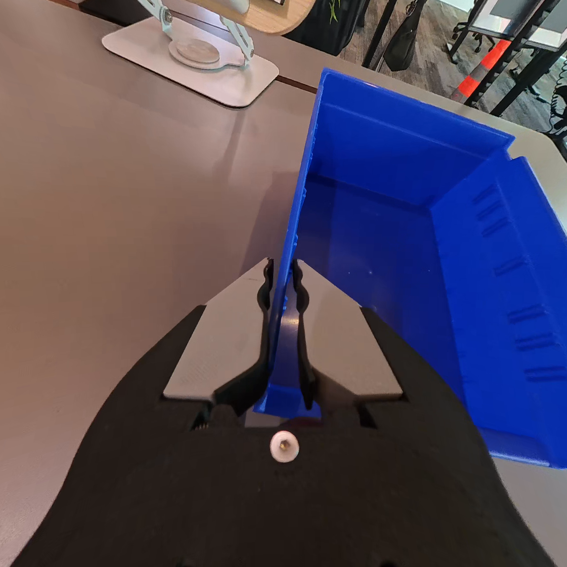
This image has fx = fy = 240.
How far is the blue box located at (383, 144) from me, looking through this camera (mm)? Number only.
269
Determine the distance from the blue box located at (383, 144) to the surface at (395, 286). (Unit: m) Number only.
0.162
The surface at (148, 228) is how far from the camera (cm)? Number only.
22.6
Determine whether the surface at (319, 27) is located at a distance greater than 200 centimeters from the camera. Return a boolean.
False
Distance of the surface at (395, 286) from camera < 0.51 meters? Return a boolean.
True
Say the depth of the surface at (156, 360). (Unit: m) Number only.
0.073
